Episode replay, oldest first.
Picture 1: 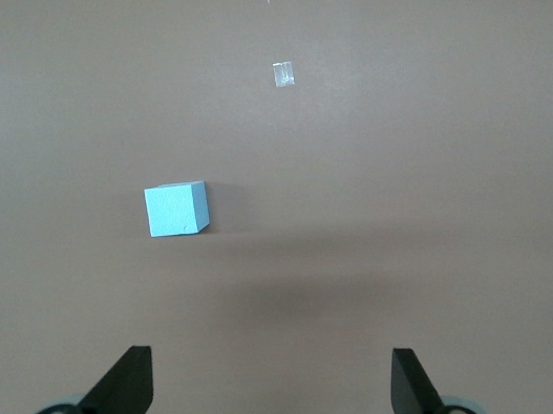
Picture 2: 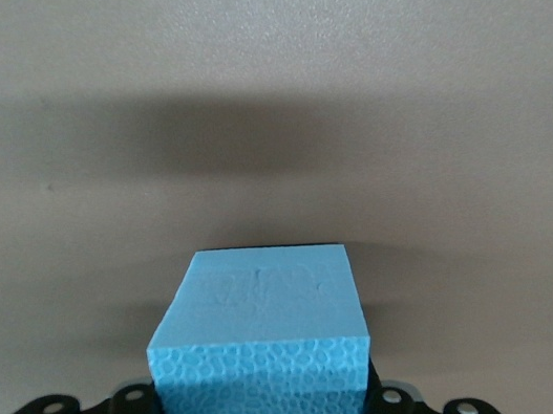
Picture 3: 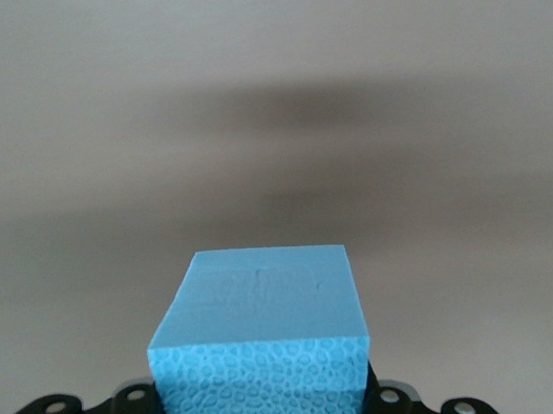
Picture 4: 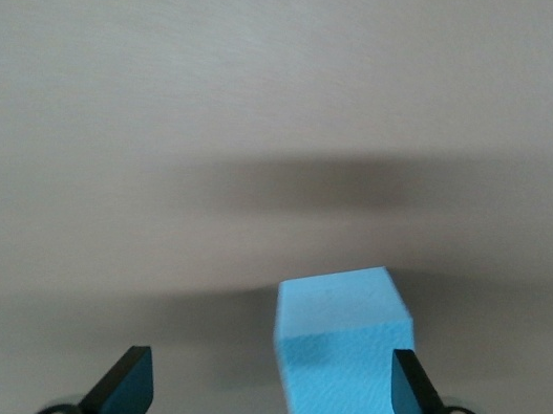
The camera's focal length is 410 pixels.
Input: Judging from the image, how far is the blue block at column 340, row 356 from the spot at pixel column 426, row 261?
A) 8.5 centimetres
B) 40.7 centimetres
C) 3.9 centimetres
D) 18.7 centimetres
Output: A
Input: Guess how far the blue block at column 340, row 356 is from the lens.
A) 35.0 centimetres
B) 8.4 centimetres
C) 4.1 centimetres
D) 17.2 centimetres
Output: D
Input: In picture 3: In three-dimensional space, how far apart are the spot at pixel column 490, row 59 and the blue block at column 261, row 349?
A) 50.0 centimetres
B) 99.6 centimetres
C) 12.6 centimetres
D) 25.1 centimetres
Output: D
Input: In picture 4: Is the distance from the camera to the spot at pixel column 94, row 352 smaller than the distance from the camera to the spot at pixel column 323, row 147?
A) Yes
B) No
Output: B
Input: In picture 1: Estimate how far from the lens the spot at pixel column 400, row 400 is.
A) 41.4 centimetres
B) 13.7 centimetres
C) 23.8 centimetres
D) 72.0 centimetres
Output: B
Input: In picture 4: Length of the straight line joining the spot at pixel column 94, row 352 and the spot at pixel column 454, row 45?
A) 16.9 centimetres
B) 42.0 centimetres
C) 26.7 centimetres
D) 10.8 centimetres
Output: C
